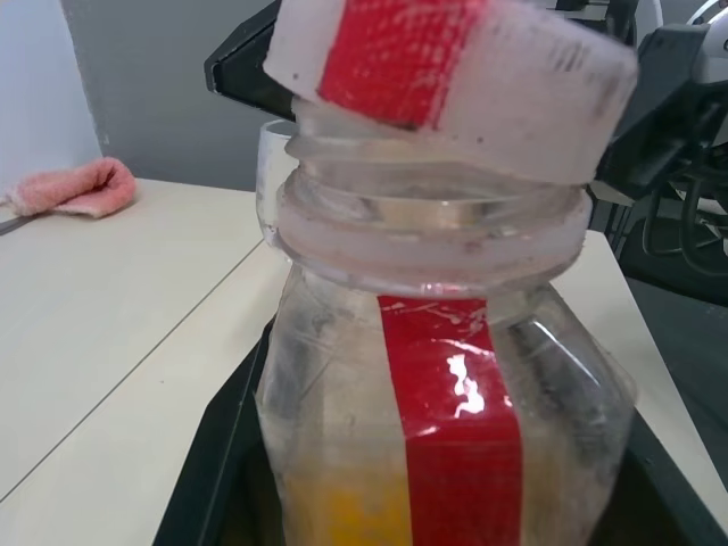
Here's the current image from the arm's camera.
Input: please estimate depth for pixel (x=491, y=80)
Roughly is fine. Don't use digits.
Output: six centimetres
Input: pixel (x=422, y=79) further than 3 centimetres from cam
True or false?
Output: true
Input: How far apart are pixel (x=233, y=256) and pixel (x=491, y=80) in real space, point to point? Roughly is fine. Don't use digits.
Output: forty-two centimetres
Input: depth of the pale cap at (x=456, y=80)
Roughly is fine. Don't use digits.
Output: six centimetres
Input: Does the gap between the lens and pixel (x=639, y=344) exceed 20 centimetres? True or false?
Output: true
